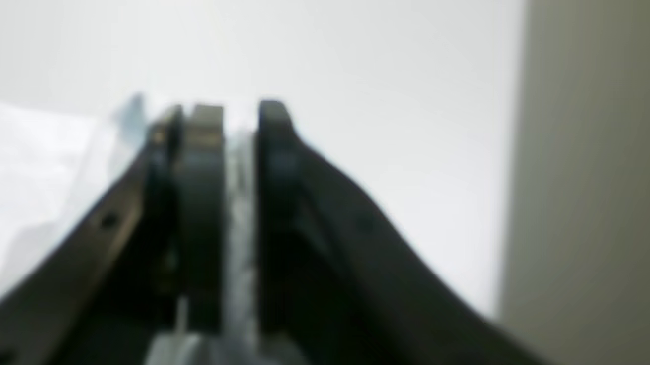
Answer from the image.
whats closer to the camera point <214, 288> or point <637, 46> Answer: Point <214, 288>.
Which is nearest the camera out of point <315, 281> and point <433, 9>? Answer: Point <315, 281>.
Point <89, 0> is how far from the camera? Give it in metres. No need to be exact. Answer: Roughly 0.30 meters.
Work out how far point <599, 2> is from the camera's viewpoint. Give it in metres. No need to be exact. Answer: Roughly 0.40 meters.
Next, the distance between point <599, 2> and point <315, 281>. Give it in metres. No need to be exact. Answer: Roughly 0.39 meters.
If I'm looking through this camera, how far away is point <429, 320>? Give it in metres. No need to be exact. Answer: Roughly 0.07 meters.
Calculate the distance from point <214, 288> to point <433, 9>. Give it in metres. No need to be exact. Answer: Roughly 0.31 meters.
